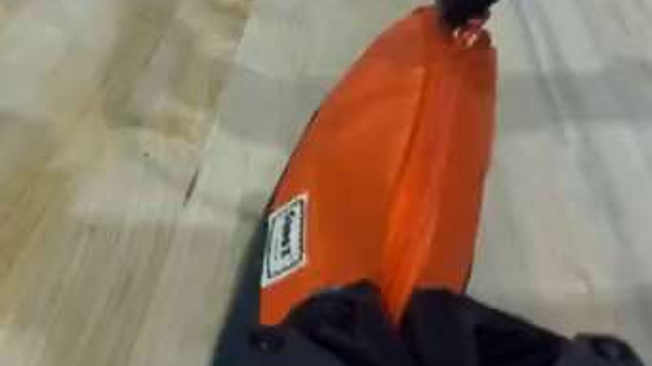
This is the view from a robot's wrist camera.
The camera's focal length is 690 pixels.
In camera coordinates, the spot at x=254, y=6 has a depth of 49.6 cm.
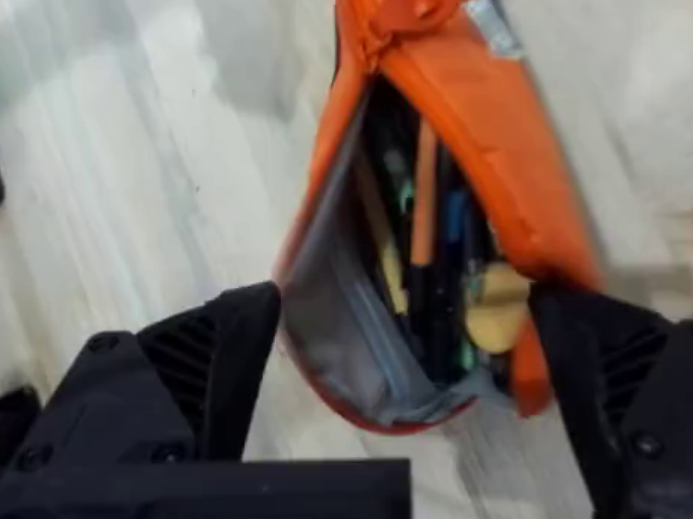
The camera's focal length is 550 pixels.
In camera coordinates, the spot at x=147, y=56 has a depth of 36.4 cm.
